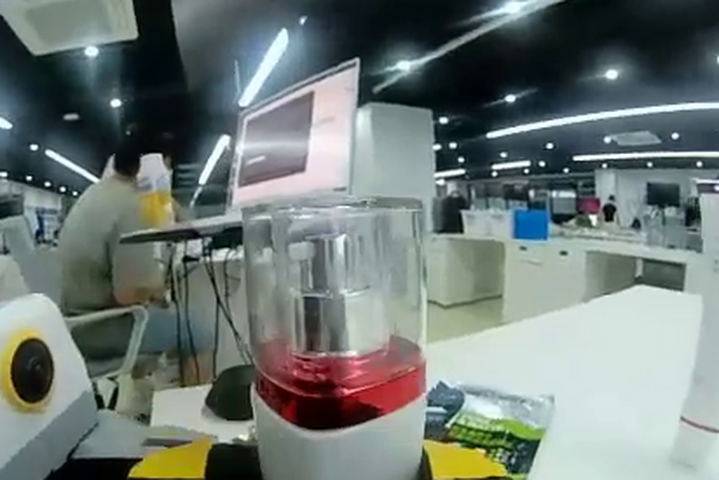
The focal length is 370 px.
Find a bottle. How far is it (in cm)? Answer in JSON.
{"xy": [335, 264], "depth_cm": 7.5}
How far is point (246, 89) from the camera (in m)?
3.846
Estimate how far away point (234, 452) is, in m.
0.099
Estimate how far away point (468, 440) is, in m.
0.242
